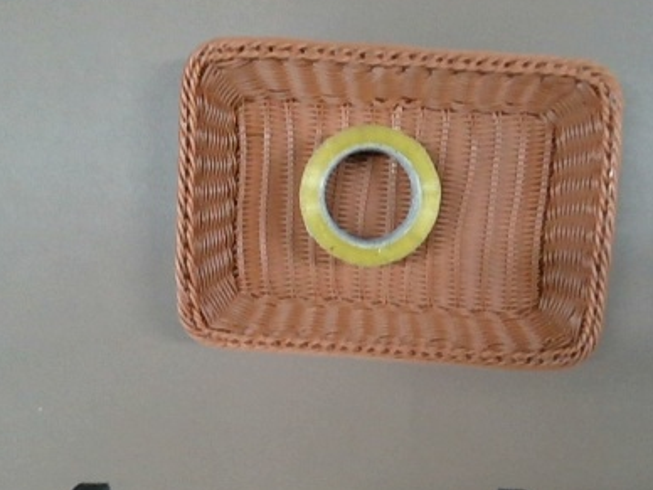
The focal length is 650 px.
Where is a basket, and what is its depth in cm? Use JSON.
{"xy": [502, 288], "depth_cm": 58.5}
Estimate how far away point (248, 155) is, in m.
0.573
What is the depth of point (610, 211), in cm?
51.2
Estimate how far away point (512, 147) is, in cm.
56.8
